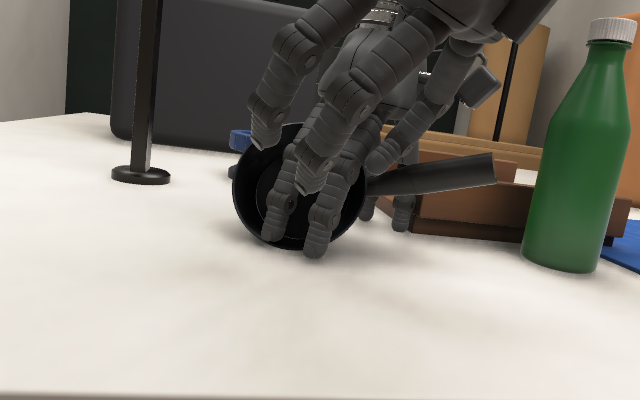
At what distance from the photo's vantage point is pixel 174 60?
0.813 m

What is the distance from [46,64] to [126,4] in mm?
1594

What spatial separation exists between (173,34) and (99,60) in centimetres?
214.5

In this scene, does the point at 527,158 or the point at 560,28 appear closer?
the point at 527,158

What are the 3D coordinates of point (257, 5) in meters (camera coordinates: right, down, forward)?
(-0.105, -0.328, 0.822)

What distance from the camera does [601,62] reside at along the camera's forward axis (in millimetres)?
378

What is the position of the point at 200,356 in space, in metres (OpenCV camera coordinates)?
(-0.047, 0.061, 0.190)

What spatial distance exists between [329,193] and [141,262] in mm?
124

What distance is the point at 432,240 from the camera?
43.9 cm

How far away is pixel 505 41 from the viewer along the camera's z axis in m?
2.057

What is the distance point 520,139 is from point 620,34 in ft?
6.148

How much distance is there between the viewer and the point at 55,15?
2.141 m

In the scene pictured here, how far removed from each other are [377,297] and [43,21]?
2.239 meters

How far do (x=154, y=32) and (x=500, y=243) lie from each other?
393mm

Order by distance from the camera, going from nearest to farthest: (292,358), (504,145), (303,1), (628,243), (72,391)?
(72,391) → (292,358) → (628,243) → (504,145) → (303,1)

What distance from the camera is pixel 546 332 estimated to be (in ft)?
0.869

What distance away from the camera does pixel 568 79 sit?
2121 millimetres

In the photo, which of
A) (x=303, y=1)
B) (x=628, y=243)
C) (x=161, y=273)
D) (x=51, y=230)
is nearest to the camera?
(x=161, y=273)

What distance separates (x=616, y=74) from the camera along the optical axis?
375 millimetres

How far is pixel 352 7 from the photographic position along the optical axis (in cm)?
22.4

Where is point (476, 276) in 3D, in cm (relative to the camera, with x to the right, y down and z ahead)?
(11.2, 5.5, 34.9)

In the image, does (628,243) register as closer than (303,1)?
Yes
